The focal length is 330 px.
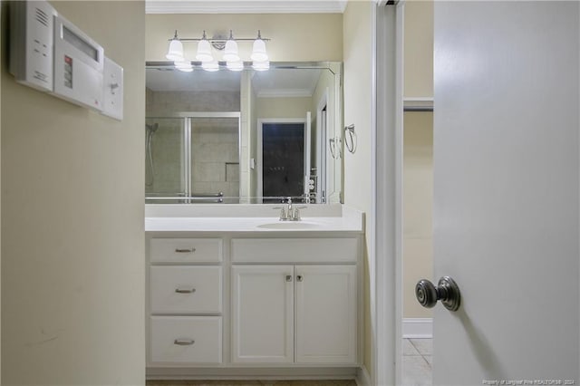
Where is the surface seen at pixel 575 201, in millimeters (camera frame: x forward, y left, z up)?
(385, -329, -10)

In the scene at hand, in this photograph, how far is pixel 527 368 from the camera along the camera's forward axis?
45 cm

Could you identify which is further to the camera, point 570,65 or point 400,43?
point 400,43

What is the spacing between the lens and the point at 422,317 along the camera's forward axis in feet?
8.04

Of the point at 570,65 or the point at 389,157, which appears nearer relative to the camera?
the point at 570,65

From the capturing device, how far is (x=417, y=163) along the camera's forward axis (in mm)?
2428

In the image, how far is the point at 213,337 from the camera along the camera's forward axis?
5.95 ft

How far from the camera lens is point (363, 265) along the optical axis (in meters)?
1.81

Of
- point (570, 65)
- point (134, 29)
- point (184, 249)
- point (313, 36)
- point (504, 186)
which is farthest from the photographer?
point (313, 36)

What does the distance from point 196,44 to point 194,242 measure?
1.51 meters

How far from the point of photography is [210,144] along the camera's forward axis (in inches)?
96.5

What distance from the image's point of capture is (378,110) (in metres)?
1.53

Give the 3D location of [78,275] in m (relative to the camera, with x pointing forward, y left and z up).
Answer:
(0.59, 0.37, -0.15)

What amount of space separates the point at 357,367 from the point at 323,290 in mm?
491

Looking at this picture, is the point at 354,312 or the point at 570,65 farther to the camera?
the point at 354,312

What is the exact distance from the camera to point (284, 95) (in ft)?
8.11

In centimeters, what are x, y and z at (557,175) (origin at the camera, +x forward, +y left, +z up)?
(41, -33, 2)

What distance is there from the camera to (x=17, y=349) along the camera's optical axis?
459 mm

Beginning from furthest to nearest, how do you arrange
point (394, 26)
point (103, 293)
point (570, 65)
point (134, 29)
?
point (394, 26)
point (134, 29)
point (103, 293)
point (570, 65)

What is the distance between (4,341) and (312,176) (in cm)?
214

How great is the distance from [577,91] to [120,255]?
2.74 ft

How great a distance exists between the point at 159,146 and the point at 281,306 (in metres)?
1.45

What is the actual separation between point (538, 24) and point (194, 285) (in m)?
1.77
